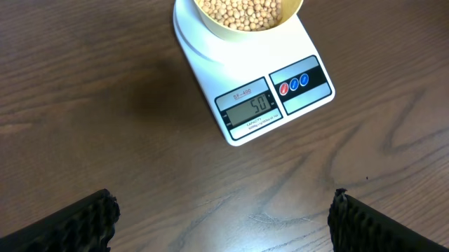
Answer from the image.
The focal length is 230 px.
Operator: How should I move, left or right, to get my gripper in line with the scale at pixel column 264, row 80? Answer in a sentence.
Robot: For alignment with the scale at pixel column 264, row 80, the direction of travel is right.
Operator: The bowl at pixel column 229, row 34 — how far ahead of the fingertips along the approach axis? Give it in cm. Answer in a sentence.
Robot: The approach-axis offset between the TCP and the bowl at pixel column 229, row 34 is 17.3 cm.
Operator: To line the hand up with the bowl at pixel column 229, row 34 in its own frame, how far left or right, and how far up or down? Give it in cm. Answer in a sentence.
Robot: The in-plane displacement from the gripper axis to the bowl at pixel column 229, row 34 amounts to 0.4 cm to the right and 5.5 cm up.
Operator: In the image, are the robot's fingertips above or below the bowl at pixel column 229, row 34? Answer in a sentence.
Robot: The robot's fingertips appear below the bowl at pixel column 229, row 34 in the image.
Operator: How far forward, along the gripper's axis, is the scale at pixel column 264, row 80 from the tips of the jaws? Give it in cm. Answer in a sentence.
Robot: Moving straight along its axis, the tool tip reaches the level of the scale at pixel column 264, row 80 after 19.9 cm.
